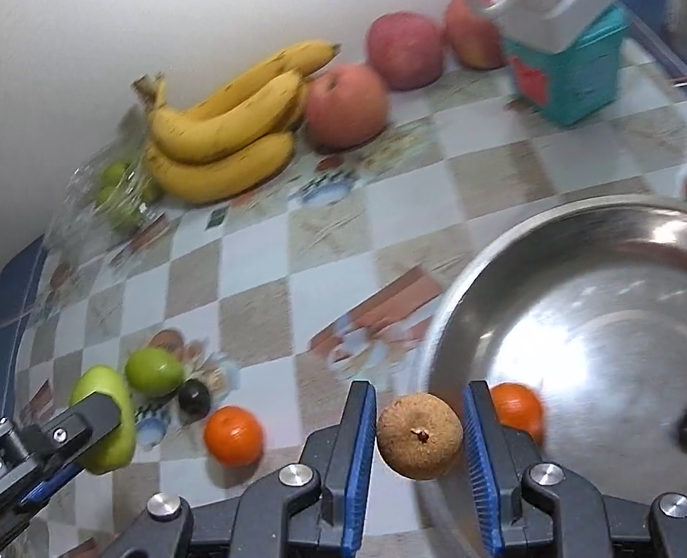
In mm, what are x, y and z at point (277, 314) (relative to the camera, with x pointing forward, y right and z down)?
(308, -48, 25)

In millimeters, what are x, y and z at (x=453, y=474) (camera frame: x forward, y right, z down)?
(193, 52, 97)

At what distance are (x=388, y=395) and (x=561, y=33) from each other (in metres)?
0.241

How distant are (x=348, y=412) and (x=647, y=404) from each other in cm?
17.9

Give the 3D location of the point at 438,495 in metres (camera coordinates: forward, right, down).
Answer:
(0.181, 0.041, 0.102)

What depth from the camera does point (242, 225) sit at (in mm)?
367

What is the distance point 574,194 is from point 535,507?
0.242 meters

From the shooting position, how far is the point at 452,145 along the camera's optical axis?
0.317 m

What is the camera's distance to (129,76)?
0.428 m

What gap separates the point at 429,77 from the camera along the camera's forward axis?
35.8cm

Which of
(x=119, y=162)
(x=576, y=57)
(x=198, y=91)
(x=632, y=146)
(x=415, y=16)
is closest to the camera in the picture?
(x=576, y=57)

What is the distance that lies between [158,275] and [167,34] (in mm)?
261

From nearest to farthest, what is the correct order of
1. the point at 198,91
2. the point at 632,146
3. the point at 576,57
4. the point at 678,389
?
the point at 678,389, the point at 576,57, the point at 632,146, the point at 198,91

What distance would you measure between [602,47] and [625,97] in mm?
75

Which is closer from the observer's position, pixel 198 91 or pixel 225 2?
pixel 225 2

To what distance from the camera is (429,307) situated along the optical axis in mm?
262

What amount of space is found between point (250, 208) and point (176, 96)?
0.207m

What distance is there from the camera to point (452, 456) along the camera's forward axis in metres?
0.106

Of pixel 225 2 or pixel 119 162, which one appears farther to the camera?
pixel 119 162

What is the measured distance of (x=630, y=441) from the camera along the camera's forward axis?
0.176m

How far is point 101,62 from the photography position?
0.408m

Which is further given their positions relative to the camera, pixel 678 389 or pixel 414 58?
pixel 414 58

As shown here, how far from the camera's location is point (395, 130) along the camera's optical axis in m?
0.351
